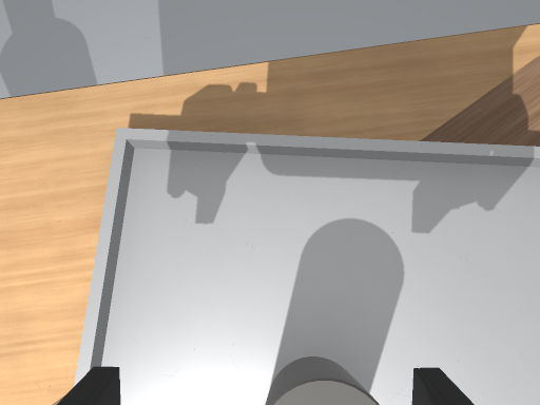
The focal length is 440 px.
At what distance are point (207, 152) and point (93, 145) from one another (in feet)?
0.224

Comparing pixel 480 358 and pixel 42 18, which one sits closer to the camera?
pixel 480 358

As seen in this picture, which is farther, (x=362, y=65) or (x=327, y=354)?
(x=362, y=65)

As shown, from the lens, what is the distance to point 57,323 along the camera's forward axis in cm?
23.2

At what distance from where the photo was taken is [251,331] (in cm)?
22.3

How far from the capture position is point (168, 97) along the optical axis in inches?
10.32

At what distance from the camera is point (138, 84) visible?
265 millimetres

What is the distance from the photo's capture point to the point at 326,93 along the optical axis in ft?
0.846

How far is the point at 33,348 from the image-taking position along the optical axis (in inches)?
9.04

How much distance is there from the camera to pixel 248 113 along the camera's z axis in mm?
257

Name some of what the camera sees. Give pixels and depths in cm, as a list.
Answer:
- tray [314,266]: 23.0 cm

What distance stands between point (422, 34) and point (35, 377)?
0.971m

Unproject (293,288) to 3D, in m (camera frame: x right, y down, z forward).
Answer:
(0.012, 0.044, 0.228)

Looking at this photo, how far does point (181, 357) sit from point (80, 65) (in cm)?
92.5

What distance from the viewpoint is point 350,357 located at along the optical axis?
21.8 cm

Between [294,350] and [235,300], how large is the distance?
0.128 ft

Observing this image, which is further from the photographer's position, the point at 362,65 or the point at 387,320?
the point at 362,65

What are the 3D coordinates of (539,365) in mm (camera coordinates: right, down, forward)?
(130, 79, 213)
